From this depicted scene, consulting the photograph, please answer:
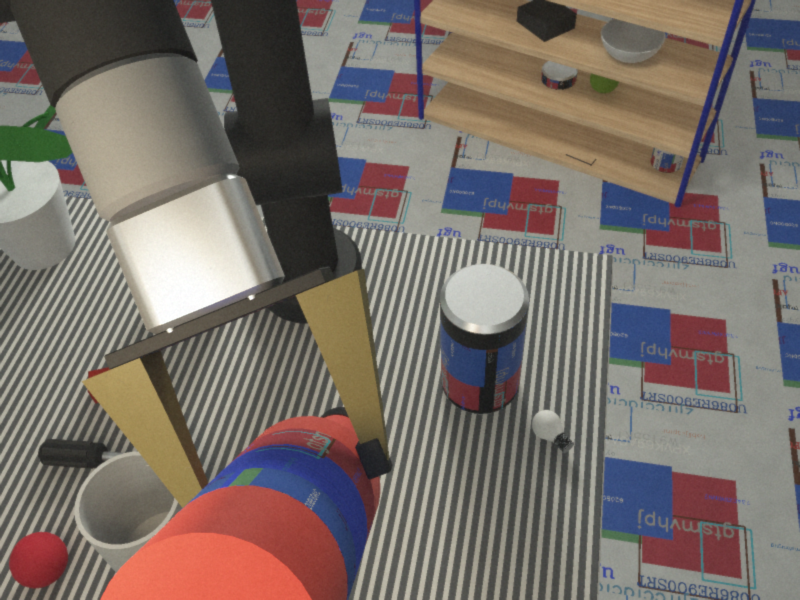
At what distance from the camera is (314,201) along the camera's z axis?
668mm

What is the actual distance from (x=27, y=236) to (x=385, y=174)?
4.453 ft

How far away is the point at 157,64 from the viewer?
0.295 meters

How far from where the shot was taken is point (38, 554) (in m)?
0.589

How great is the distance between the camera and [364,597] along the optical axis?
23.50 inches

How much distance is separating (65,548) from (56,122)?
1.907m

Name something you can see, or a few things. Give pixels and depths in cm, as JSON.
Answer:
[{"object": "ball", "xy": [38, 560], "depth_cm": 58.8}, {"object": "bulb", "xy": [551, 429], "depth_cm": 65.2}]

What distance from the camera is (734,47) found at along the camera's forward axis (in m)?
1.777

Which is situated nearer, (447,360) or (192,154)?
(192,154)

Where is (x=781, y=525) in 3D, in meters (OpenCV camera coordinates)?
(0.674, 0.398, 1.453)

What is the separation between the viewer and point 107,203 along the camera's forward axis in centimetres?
29.7

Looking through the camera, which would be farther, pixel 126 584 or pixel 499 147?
pixel 499 147

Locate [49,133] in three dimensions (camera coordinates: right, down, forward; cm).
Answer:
(-28.4, -13.5, 66.8)

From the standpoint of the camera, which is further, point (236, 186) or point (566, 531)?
point (566, 531)

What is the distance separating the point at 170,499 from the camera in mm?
624

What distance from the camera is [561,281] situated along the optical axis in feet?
2.526

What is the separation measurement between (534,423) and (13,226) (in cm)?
49.6

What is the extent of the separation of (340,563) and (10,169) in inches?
25.39
